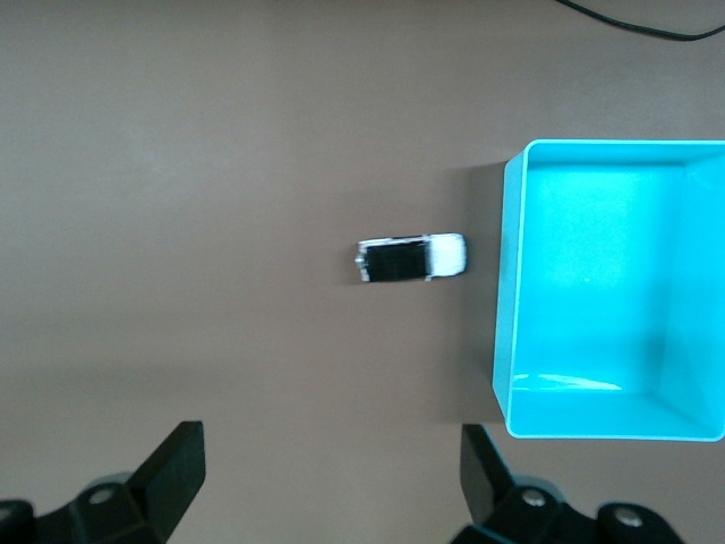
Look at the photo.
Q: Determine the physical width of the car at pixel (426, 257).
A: Around 5 centimeters, I'd say.
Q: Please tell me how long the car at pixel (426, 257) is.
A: close to 13 centimeters
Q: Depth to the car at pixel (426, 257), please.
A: It's roughly 52 centimeters from the lens.
